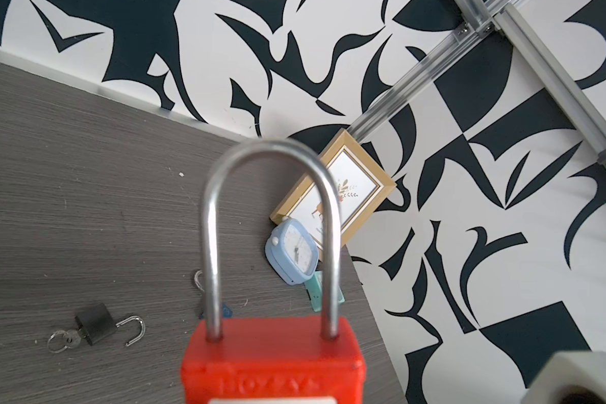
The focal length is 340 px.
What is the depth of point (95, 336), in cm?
34.3
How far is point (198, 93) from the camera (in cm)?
61.1
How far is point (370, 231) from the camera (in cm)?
80.8
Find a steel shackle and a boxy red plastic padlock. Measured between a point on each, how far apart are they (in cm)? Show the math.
Steel shackle: at (214, 326), depth ≈ 7.7 cm
Boxy red plastic padlock: at (272, 377), depth ≈ 7.0 cm
Difference across the image ≈ 1.5 cm
Depth difference = 7.7 − 7.0 = 0.7 cm
Distance = √(difference across the image² + depth difference²) = √(1.5² + 0.7²) = 1.7 cm
